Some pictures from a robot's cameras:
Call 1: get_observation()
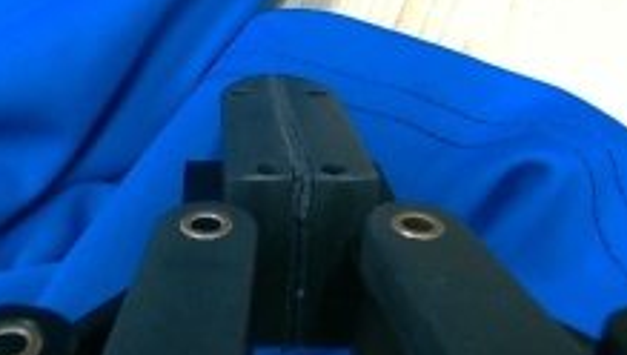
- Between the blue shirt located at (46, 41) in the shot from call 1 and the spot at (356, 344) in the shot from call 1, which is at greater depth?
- the blue shirt located at (46, 41) in the shot from call 1
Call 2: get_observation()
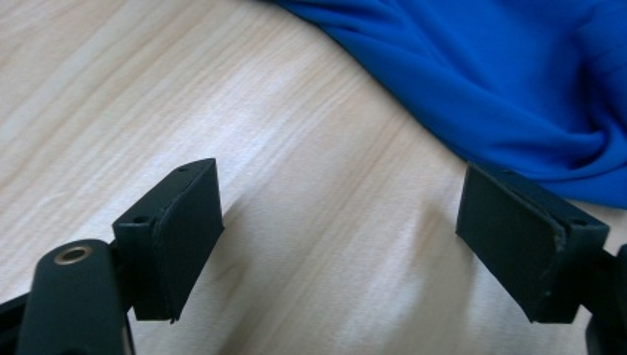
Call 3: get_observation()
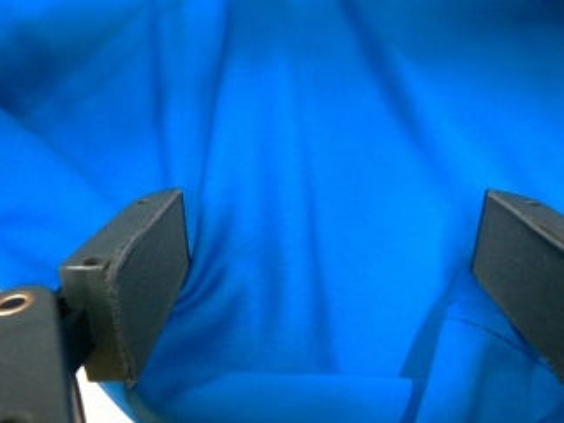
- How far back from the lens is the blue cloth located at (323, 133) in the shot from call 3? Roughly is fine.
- about 123 mm
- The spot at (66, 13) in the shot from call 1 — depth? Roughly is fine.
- about 119 mm
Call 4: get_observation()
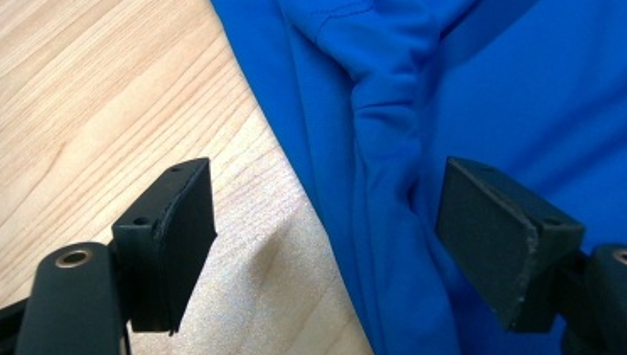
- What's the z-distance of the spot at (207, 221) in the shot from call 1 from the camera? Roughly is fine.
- about 76 mm
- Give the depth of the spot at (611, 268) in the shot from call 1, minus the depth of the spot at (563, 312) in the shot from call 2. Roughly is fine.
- 36 mm
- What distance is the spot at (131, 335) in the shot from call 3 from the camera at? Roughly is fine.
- about 74 mm
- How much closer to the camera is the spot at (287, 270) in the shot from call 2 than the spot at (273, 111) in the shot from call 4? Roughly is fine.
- 32 mm
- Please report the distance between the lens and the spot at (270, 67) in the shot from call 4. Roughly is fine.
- about 138 mm
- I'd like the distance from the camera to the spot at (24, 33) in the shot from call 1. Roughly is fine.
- about 118 mm
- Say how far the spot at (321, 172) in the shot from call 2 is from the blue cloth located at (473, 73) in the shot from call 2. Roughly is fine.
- about 68 mm
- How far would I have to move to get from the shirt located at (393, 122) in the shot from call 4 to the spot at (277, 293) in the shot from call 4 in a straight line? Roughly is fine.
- about 62 mm
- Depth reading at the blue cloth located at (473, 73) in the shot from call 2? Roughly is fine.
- about 118 mm
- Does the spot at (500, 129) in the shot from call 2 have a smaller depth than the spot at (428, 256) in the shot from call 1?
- no
